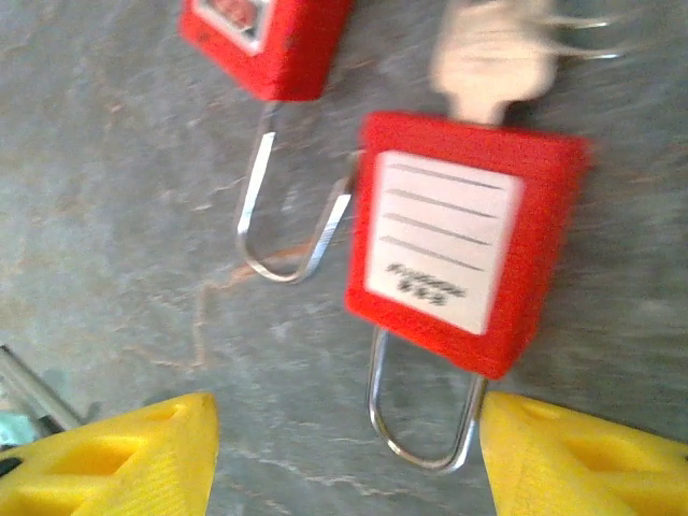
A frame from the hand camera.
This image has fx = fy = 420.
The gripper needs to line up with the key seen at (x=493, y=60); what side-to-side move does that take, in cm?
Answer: About 2.5 centimeters to the right, I think.
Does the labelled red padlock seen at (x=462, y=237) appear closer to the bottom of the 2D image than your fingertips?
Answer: No.
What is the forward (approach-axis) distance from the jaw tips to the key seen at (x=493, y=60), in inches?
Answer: About 0.5 inches, forward only.
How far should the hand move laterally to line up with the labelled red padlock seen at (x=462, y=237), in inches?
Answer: That's 0.8 inches to the right.
